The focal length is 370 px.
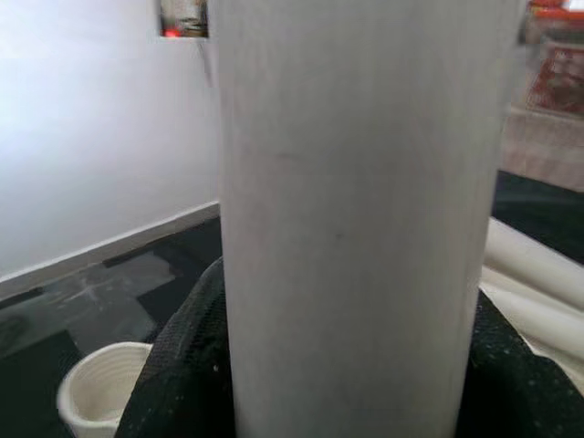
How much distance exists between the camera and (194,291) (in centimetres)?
7.3

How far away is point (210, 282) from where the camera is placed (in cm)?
7.3

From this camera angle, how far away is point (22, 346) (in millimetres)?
288

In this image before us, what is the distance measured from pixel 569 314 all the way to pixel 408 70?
0.967 feet

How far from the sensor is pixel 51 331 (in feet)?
0.99

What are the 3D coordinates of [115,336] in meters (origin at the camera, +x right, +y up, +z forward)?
(-0.146, -0.100, 0.299)

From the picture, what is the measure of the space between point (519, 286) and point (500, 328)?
26.0cm

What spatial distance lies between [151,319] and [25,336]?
0.10m

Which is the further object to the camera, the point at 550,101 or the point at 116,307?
the point at 550,101

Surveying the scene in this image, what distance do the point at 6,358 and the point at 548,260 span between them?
41.7cm

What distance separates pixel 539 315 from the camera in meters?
0.27

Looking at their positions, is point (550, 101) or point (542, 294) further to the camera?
point (550, 101)

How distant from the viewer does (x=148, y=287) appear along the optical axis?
1.148 feet

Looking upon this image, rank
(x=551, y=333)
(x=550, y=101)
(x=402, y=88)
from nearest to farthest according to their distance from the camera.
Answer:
(x=402, y=88)
(x=551, y=333)
(x=550, y=101)

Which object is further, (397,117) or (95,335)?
(95,335)

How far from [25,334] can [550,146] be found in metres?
1.37

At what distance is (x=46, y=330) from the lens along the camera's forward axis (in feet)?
0.99

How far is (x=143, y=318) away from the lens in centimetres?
31.8

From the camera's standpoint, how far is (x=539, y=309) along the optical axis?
0.27 m

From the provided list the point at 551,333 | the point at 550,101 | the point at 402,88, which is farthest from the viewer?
the point at 550,101

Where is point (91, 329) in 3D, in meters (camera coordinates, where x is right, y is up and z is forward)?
(-0.168, -0.096, 0.304)

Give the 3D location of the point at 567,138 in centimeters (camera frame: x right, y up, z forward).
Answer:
(82.7, 22.9, 111.5)

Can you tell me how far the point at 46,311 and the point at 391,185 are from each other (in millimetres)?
366
